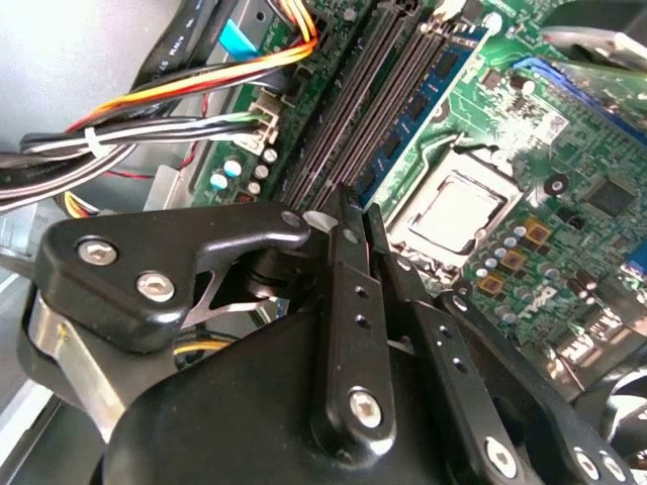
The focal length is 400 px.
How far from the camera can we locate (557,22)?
13.0 cm

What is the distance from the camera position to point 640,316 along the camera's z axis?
0.202m

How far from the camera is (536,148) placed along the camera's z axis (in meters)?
0.187

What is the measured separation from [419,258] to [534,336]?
0.337 ft

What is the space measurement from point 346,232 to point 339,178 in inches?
2.55

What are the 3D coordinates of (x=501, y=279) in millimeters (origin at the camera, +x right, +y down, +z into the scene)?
(99, 22, 221)

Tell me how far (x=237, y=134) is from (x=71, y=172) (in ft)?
0.188

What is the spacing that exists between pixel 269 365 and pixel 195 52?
0.324 feet

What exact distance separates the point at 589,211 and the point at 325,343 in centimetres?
19.0

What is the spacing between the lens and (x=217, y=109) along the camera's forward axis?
7.22 inches

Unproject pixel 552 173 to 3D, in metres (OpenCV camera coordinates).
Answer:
(0.112, -0.032, 0.194)

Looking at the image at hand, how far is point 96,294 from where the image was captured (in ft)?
0.219

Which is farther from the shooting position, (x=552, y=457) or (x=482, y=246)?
(x=482, y=246)

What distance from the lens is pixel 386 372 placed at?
7.6 centimetres

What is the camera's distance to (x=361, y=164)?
0.184 m

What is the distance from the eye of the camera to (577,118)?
18.1cm

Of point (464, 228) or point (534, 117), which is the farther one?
point (464, 228)

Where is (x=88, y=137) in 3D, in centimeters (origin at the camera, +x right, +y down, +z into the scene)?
(-7.4, -3.2, 12.6)

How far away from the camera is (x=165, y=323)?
6.9cm

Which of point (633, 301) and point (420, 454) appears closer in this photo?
point (420, 454)

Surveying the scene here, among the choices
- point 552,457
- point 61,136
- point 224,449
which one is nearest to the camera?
point 224,449

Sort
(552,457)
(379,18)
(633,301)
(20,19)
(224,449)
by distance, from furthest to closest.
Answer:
(633,301) → (20,19) → (379,18) → (552,457) → (224,449)

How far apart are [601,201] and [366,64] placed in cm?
13.9
